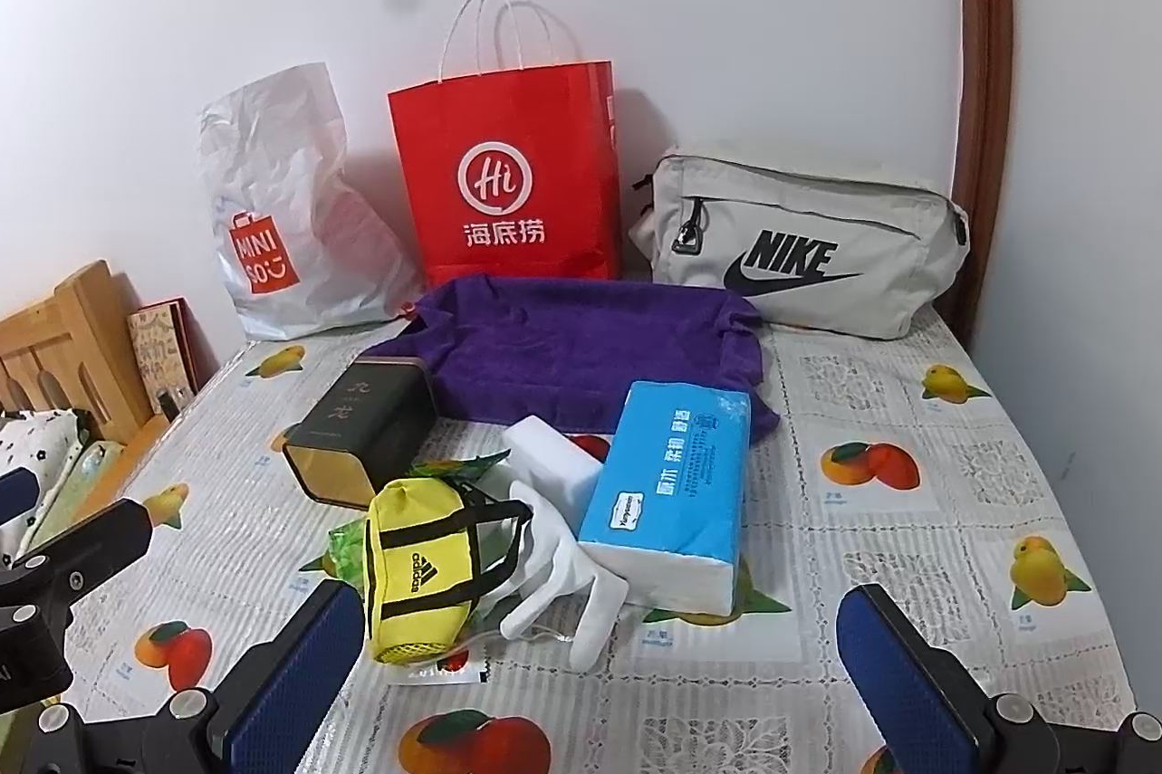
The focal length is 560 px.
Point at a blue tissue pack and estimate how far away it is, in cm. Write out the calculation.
Pixel: (662, 519)
Edges: (596, 486), (740, 505)
Apparent span = sqrt((740 - 596)^2 + (505 - 486)^2) = 145 px
True span ≈ 8.6 cm
Distance = focal length * true span / apparent span = 560 * 8.6 / 145 = 33.2 cm
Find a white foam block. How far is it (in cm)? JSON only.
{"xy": [546, 461], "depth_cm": 36.2}
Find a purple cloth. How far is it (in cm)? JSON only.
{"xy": [556, 351], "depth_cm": 55.3}
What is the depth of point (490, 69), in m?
0.59
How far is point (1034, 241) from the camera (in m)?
0.51
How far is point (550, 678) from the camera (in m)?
0.29
